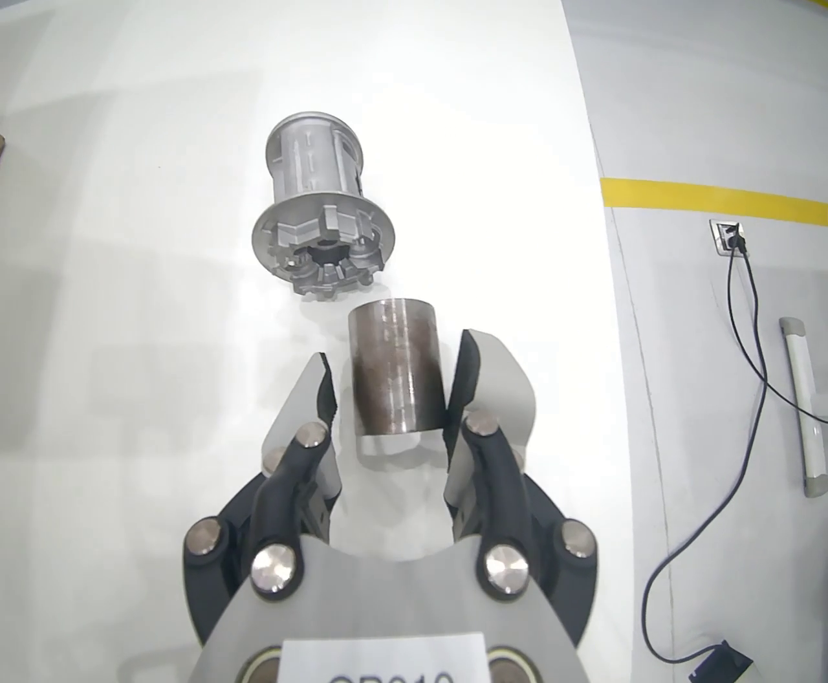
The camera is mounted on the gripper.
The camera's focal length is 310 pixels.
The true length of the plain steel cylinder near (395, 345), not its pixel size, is 4.7 cm.
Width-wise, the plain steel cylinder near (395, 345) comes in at 3.1 cm.
